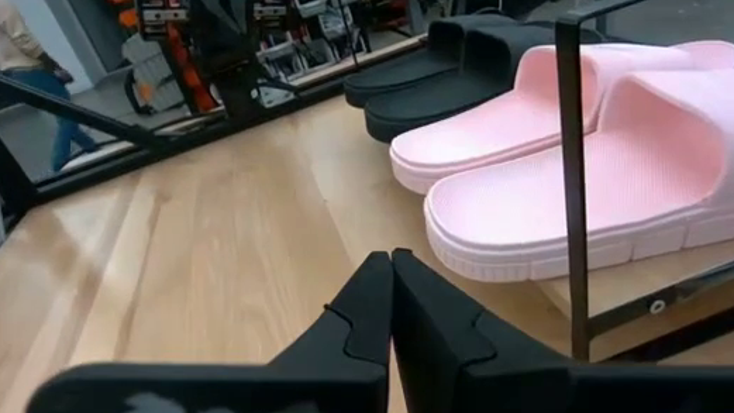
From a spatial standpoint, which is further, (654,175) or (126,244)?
(126,244)

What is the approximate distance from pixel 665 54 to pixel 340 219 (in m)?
0.272

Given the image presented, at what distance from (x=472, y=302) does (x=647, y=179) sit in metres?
0.208

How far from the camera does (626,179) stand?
246 mm

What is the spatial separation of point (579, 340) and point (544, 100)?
195 millimetres

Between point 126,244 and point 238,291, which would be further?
point 126,244

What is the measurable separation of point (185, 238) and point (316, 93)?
344mm

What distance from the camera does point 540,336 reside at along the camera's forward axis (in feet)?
0.854

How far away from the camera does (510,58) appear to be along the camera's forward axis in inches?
15.39

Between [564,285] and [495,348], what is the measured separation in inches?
7.31

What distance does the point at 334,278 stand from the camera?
0.349 m

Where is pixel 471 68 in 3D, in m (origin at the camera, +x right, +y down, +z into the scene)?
(0.102, -0.136, 0.450)

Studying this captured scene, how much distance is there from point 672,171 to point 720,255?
4.4 cm

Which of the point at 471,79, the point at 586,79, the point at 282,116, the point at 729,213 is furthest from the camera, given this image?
the point at 282,116

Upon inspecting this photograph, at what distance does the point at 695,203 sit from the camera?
216 mm

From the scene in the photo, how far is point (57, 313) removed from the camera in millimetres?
407

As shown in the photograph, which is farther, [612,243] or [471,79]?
[471,79]

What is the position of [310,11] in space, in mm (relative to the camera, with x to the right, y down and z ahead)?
(-275, -946, 2173)

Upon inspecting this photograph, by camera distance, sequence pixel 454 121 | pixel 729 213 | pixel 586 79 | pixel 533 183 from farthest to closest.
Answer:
pixel 454 121, pixel 586 79, pixel 533 183, pixel 729 213

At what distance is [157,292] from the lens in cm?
39.3

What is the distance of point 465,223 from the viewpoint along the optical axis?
0.794ft

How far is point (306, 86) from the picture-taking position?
0.748 meters

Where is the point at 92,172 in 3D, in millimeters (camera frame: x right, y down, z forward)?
(-428, -52, 683)
